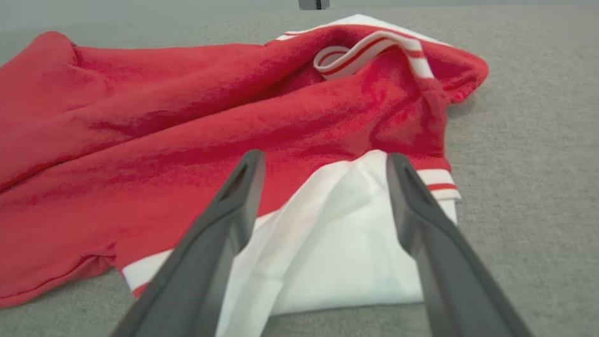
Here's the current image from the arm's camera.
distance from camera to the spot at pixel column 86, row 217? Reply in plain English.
Estimated at 167 millimeters.
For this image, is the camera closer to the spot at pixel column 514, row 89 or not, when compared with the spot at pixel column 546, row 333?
No
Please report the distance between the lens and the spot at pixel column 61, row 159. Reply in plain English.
Roughly 174 millimeters.
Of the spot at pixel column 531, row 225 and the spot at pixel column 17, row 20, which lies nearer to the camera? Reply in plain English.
The spot at pixel column 531, row 225, by the look of it.
